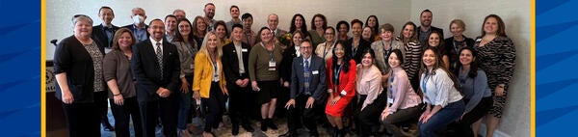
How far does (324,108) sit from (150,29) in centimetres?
195

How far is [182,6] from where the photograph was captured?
547 centimetres

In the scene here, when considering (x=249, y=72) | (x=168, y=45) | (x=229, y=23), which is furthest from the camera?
(x=229, y=23)

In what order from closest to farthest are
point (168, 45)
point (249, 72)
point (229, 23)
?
point (168, 45) < point (249, 72) < point (229, 23)

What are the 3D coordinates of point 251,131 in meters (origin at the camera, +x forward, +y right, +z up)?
(4.20, -0.41, -0.70)

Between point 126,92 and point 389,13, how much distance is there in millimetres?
4176

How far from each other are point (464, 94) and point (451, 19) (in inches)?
64.4

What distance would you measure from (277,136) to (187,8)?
2.52 metres

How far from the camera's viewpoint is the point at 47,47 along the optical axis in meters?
4.98

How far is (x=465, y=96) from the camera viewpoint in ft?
11.6

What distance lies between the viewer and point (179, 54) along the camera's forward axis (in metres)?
3.51

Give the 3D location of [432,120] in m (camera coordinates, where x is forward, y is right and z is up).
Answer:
(3.28, 1.24, -0.45)

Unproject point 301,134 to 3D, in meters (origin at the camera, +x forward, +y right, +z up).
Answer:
(4.16, 0.13, -0.72)

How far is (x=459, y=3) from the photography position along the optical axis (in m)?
4.64

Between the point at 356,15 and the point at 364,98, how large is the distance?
2.34 meters

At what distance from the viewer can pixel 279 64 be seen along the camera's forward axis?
409 cm

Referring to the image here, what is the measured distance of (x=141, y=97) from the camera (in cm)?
317

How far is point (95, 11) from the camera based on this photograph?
206 inches

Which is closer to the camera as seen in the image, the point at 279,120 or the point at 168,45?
the point at 168,45

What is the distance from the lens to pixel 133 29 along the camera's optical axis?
446 centimetres

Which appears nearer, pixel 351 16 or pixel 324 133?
pixel 324 133

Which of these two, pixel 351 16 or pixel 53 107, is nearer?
pixel 53 107

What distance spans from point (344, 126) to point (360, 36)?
1.07 meters
